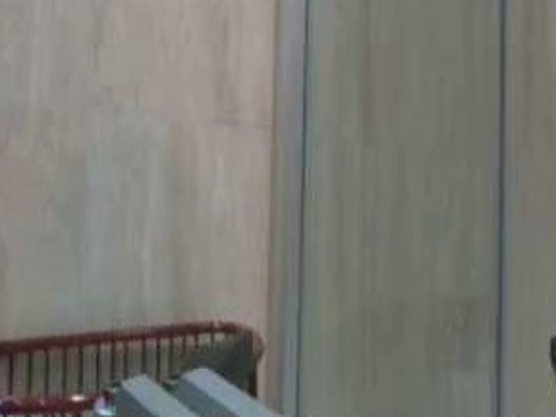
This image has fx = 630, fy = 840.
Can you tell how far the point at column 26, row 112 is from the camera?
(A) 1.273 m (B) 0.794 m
(B) 0.794 m
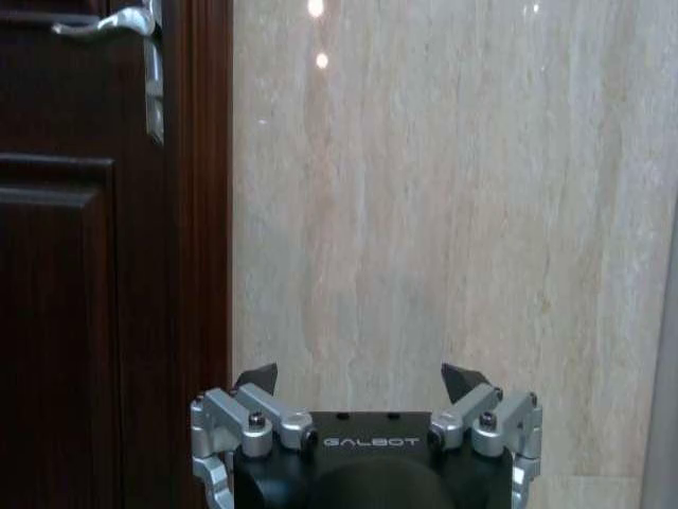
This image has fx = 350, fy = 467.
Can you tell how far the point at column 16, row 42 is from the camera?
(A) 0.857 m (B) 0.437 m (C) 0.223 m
(B) 0.437 m
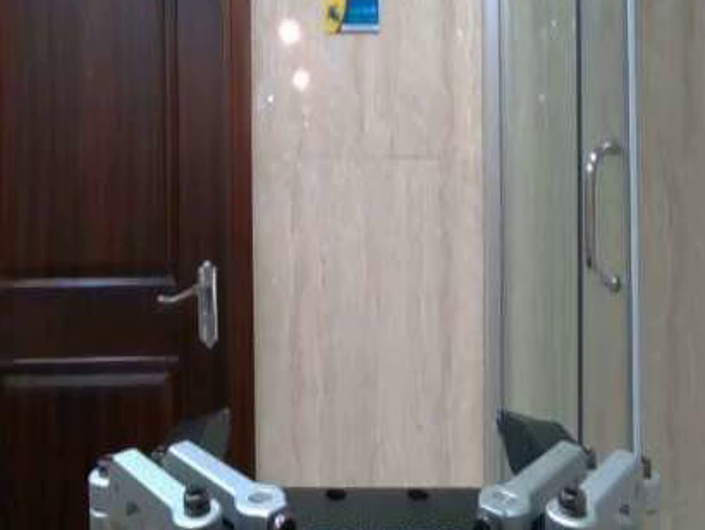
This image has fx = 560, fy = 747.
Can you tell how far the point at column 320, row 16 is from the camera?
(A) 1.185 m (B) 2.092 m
(A) 1.185 m
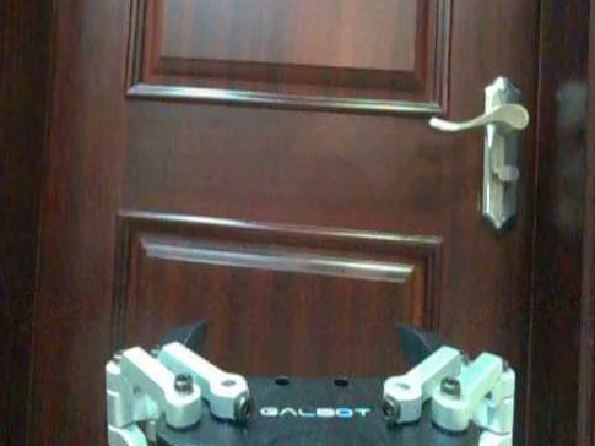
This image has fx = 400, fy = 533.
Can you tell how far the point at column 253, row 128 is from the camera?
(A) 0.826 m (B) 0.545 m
(B) 0.545 m
